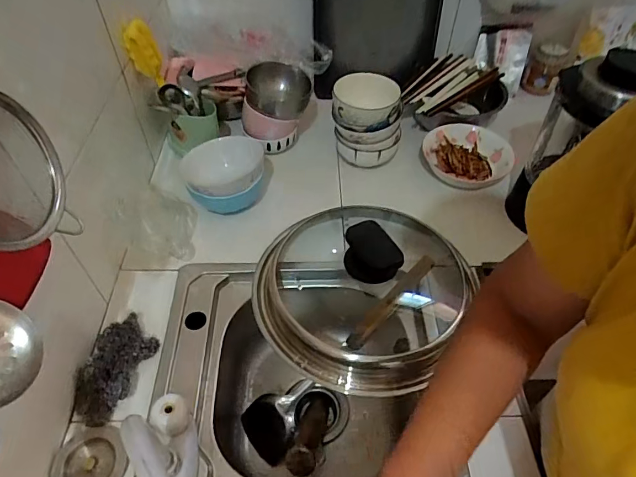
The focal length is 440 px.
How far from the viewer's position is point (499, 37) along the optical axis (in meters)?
1.016

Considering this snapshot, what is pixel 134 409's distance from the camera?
59.3 centimetres

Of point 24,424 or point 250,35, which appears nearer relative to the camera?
point 24,424

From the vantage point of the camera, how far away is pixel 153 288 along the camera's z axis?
0.700m

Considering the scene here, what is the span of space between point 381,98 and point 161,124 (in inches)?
16.09

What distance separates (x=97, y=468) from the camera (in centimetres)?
52.8

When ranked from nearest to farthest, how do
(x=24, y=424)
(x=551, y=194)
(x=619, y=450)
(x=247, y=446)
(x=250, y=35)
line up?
(x=619, y=450) → (x=551, y=194) → (x=24, y=424) → (x=247, y=446) → (x=250, y=35)

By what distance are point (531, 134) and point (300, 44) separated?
0.566 meters

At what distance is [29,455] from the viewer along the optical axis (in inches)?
21.02

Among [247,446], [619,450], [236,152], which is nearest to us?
[619,450]

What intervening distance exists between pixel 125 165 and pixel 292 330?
1.662 ft

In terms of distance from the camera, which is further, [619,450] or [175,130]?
[175,130]

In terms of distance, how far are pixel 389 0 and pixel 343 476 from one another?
3.202ft

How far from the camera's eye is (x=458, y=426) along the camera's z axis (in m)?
0.395

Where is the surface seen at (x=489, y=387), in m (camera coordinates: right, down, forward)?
(0.154, 0.134, 0.397)

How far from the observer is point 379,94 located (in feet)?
2.655

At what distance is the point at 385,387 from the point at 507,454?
16.3 centimetres

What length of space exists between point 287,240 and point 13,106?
411 millimetres

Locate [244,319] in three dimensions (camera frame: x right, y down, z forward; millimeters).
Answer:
(-117, 130, 709)

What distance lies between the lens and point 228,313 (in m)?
0.687

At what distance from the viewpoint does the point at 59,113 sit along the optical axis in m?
0.866

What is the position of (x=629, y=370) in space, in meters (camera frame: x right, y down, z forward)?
(0.188, 0.080, 0.267)

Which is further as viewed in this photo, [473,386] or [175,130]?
[175,130]
